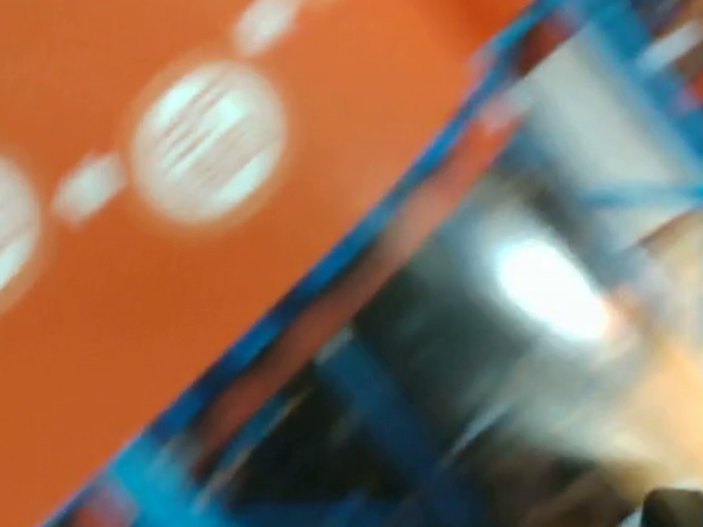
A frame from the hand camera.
Need depth of point <682, 95> from the camera. I need it in m. Answer in a sentence.
Answer: Measured from the camera, point <682, 95> is 0.141 m away.
So how far away from us is point <559, 260> in this picture? I need it in m. Answer in a sentence.
Answer: The depth at point <559, 260> is 0.130 m.
Which has more distance from the camera: point <454, 261> or point <685, 14>? Answer in a sentence.
Answer: Of point <685, 14> and point <454, 261>, the more distant from the viewpoint is point <685, 14>.
Estimate depth: point <617, 200>. I need it in m. Answer in a sentence.
Answer: The depth of point <617, 200> is 0.136 m.
Distance from camera to point <537, 301>: does it exceed 0.2 m? (yes/no)
Answer: No.
